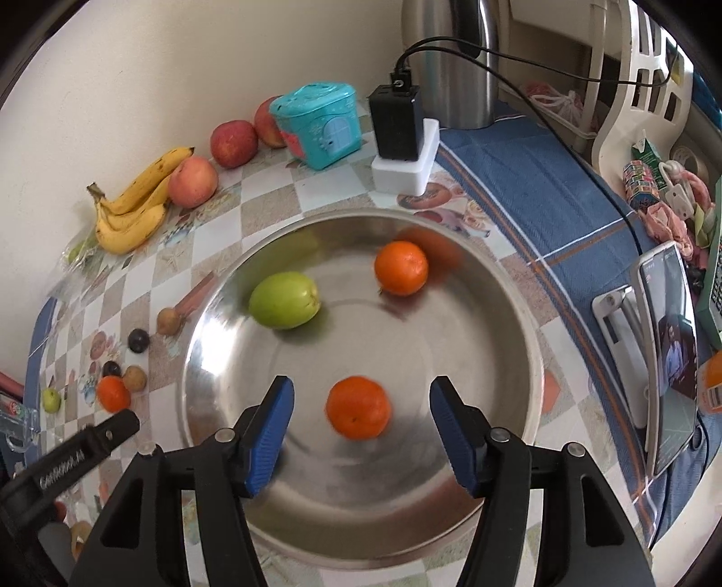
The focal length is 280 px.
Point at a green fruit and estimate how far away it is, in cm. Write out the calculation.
Position in the image: (284, 305)
Endpoints: (274, 274), (292, 328)
Apparent span = √((292 − 274)² + (328 − 274)²) = 57 px
Actual span ≈ 3.9 cm
Depth = focal length × actual span / apparent span = 280 × 3.9 / 57 = 19.2 cm
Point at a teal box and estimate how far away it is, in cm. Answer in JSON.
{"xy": [318, 123], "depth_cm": 23.0}
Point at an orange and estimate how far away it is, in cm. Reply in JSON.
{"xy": [359, 407], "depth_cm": 13.8}
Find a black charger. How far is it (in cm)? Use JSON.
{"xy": [397, 122], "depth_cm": 18.4}
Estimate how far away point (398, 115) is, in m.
0.18
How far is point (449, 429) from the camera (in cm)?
8.6
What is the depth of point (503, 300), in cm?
15.0
